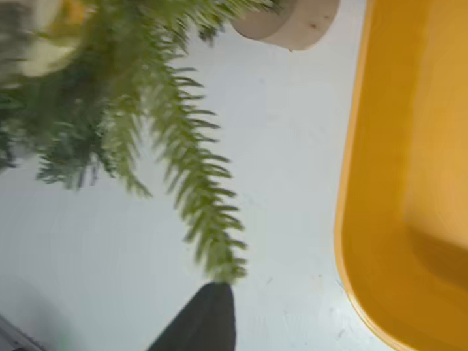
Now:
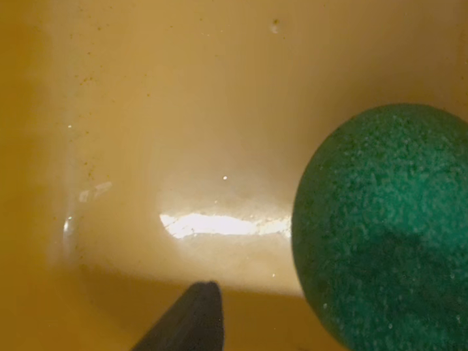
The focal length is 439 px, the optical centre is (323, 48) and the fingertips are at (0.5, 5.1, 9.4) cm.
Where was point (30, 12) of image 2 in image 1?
[406, 99]
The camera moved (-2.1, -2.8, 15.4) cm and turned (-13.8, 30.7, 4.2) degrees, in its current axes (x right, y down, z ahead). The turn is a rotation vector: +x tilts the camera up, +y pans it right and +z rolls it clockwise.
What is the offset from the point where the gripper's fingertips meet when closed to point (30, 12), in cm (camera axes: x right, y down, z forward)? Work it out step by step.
Match in image 1: (406, 99)
Lens distortion: small
Corrected for the turn = (406, 99) rotated by (13.8, -30.7, -4.2) degrees = (162, -7)
Parallax in x = 162 - 30 = 132 px
Pixels from centre = 162 - 323 = -161 px
Depth = (focal length * move right - pixels from centre * move ahead) / parallax = (439 * (-2.1) - (-161) * 15.4) / 132 = (-921.9 - (-2479.4)) / 132 = 1557.5 / 132 = 11.8 cm
Right of the camera = (x - centre x) * depth / focal length = (30 - 323) * 11.8 / 439 = -7.9 cm
Down from the camera = (y - centre y) * depth / focal length = (12 - 48) * 11.8 / 439 = -1.0 cm
From the fingertips = (right, down, depth) - fingertips = (-7.9, -1.0, 11.8) - (0.5, 5.1, 9.4) = (-8.4, -6.1, 2.4) cm
Is that point where the fingertips would close? no
